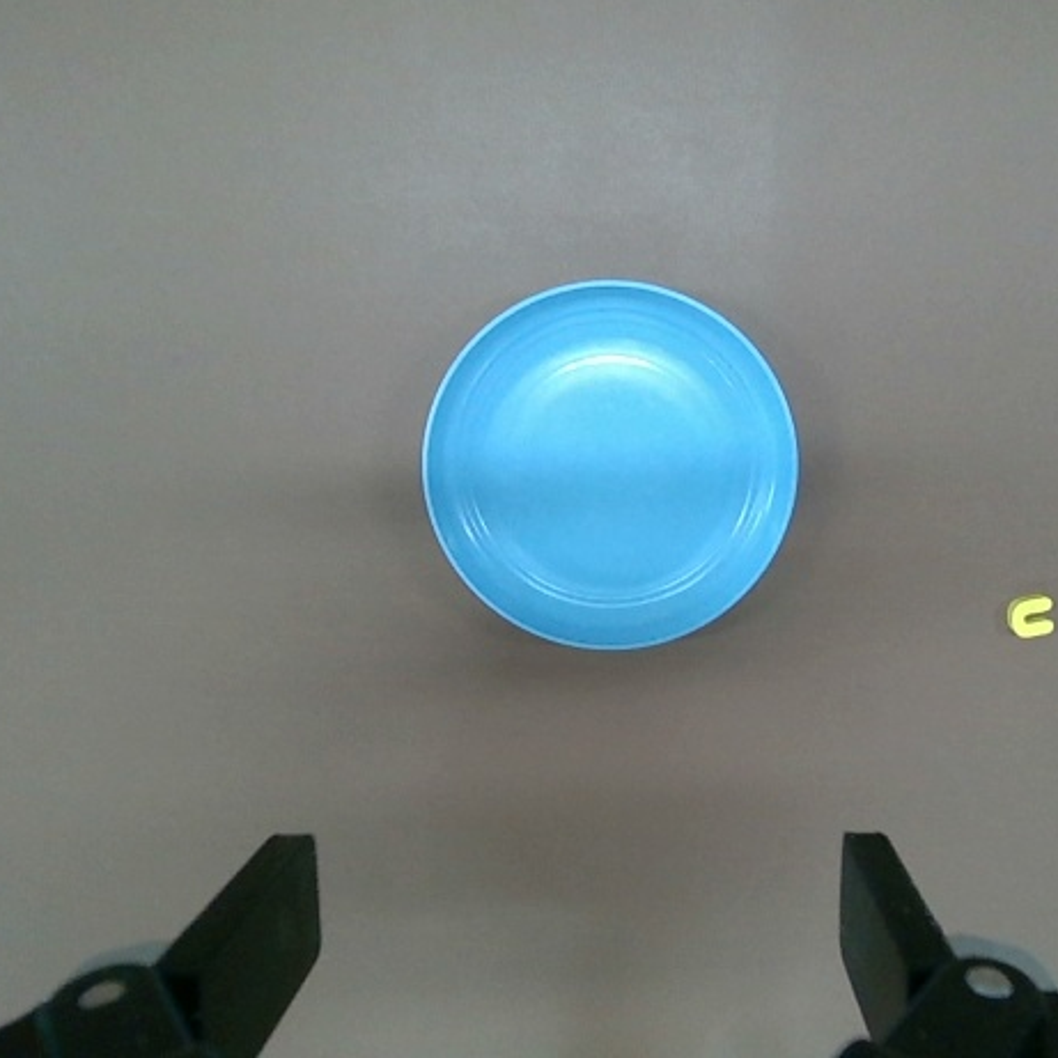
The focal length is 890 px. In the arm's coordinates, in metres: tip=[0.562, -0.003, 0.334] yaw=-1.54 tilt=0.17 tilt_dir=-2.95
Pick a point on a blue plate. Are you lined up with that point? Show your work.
Blue plate: at (613, 455)
Going straight down, the gripper lands at: (600, 477)
Error right in the picture ~ 0.007 m
Error up in the picture ~ 0.012 m
Picture right, in the arm's axes = (cos(yaw), sin(yaw)) = (cos(-1.54), sin(-1.54)) = (0.031, -1.000)
Picture up, in the arm's axes = (-sin(yaw), cos(yaw)) = (1.000, 0.031)
Move = error right * picture right + error up * picture up = 0.007 * (0.031, -1.000) + 0.012 * (1.000, 0.031) = (0.012, -0.007) m
Goal = tip + move = (0.562, -0.003) + (0.012, -0.007) = (0.574, -0.010) m
Distance to move = sqrt(0.012**2 + (-0.007)**2) = 0.014 m
Lined up (within 0.02 m)? 0.014 < 0.02, so yes
